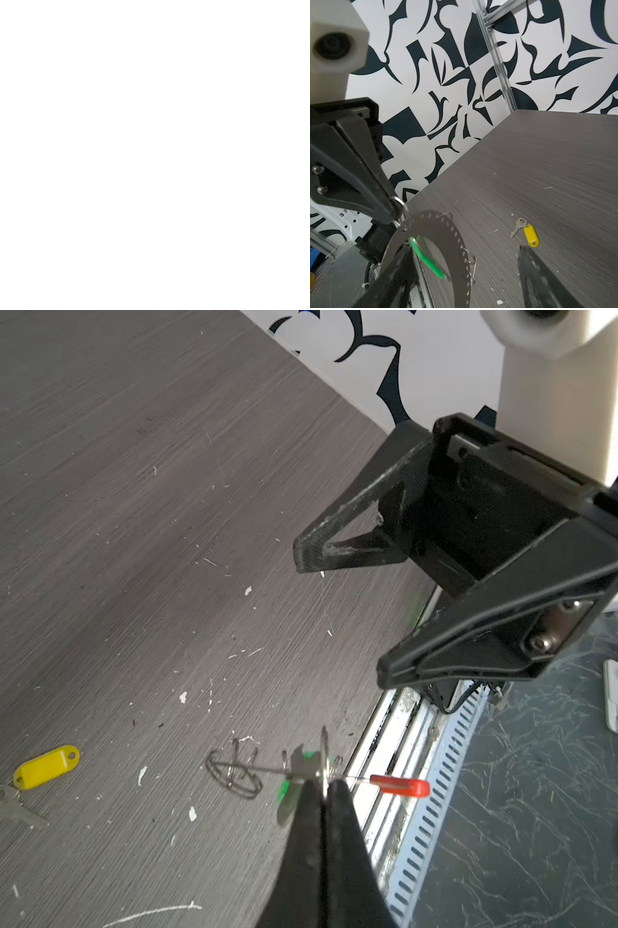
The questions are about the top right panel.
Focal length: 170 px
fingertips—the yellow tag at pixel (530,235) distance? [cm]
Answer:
roughly 33.9 centimetres
